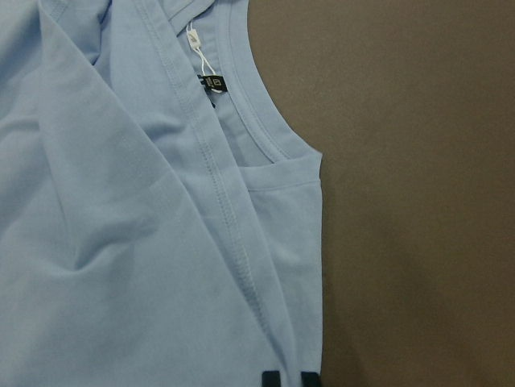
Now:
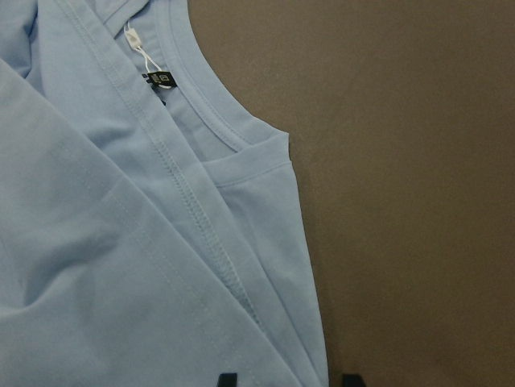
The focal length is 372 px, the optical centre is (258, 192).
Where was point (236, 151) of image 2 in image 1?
[272, 162]
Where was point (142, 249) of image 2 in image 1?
[177, 237]
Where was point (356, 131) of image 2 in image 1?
[385, 158]
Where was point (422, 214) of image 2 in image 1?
[432, 248]
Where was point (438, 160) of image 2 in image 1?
[458, 198]
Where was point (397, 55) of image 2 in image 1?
[438, 89]
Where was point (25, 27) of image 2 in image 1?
[98, 15]
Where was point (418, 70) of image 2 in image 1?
[456, 108]
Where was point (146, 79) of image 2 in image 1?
[201, 80]
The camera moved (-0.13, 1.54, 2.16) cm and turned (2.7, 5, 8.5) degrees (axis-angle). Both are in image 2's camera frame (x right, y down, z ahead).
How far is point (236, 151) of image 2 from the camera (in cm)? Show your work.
Same point in image 1: (272, 162)
Lens distortion: small
Corrected for the turn = (272, 162) rotated by (-2.7, -5, -8.5) degrees = (236, 180)
Shift in y = 180 - 151 = 29 px
Pixels from centre = 180 - 192 = -12 px
Depth = (focal length × move down - pixels from centre × move ahead) / shift = (372 × 1.54 - (-12) × 2.16) / 29 = (572.88 - (-25.92)) / 29 = 598.8 / 29 = 20.6 cm
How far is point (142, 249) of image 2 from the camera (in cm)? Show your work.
Same point in image 1: (177, 237)
Lens distortion: small
Corrected for the turn = (177, 237) rotated by (-2.7, -5, -8.5) degrees = (151, 270)
Shift in y = 270 - 249 = 21 px
Pixels from centre = 270 - 192 = 78 px
Depth = (focal length × move down - pixels from centre × move ahead) / shift = (372 × 1.54 - 78 × 2.16) / 21 = (572.88 - 168.48) / 21 = 404.4 / 21 = 19.3 cm
